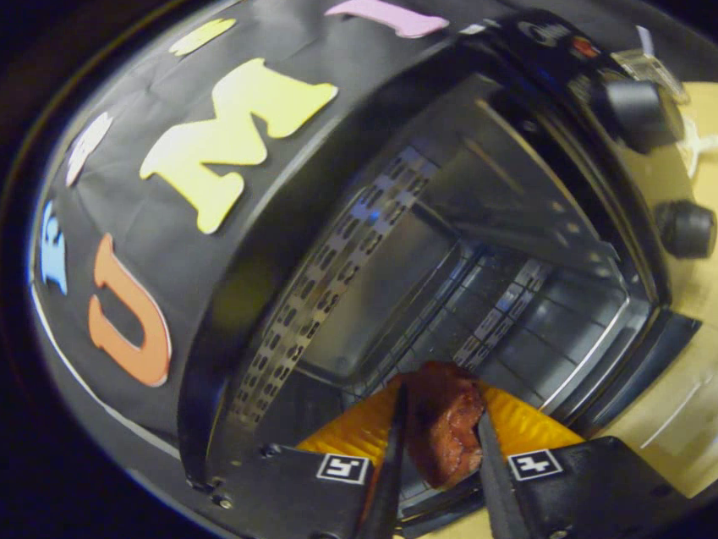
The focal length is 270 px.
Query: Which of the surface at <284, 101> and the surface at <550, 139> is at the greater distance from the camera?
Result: surface at <284, 101>
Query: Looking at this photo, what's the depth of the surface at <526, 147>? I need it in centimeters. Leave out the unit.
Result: 7.4
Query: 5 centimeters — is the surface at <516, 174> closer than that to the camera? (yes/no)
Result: No.
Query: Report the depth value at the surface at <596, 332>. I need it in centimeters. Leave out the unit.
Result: 9.4
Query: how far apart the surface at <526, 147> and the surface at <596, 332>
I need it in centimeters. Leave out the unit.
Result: 11.0
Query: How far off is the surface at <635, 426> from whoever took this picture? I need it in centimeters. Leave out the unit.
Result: 6.0
